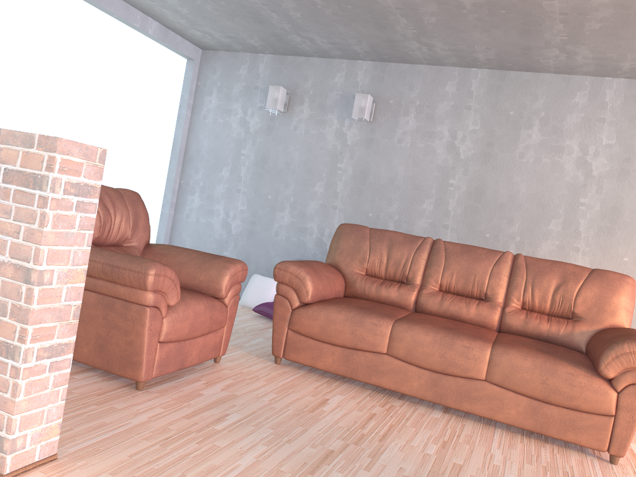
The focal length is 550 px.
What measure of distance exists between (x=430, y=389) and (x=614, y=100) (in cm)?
288

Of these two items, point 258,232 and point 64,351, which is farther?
point 258,232

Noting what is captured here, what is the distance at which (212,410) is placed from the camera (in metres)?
2.53

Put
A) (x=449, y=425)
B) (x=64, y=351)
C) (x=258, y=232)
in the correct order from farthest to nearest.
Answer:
(x=258, y=232)
(x=449, y=425)
(x=64, y=351)

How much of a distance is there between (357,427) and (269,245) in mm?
2973

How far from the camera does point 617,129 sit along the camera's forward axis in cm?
435

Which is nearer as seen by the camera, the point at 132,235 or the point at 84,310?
the point at 84,310

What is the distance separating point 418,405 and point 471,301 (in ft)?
2.78

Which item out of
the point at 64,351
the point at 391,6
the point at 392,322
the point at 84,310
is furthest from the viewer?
the point at 391,6

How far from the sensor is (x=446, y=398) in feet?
10.1

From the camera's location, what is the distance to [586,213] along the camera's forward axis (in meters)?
4.42

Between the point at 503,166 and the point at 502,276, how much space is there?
4.43 ft

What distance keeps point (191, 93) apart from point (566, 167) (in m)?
3.70

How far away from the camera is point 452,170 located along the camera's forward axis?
15.8ft

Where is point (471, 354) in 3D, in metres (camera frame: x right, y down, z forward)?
(0.84, 0.63, 3.02)

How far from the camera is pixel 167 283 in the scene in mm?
2595

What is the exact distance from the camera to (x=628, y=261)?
4.30m

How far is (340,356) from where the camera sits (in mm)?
3301

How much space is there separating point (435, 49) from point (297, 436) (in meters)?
3.33

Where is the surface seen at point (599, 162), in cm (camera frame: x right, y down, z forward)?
(225, -61, 439)

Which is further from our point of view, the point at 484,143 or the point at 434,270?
the point at 484,143

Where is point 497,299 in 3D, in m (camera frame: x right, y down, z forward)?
(1.19, 0.40, 3.63)

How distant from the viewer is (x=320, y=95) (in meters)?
5.29
